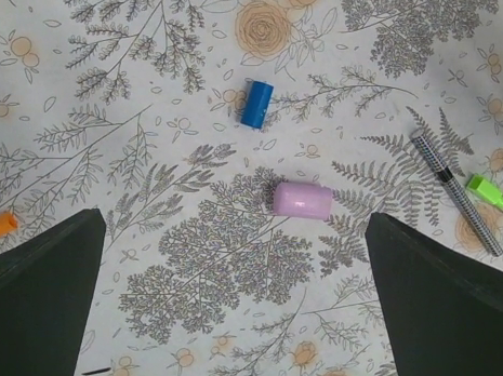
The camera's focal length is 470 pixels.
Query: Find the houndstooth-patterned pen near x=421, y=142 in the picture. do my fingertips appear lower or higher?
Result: lower
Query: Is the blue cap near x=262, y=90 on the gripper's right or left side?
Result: right
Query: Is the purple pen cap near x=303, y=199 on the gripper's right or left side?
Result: right
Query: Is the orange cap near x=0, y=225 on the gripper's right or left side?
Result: left
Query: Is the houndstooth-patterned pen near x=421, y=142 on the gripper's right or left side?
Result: right
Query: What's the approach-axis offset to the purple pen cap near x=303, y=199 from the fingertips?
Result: 10.6 cm
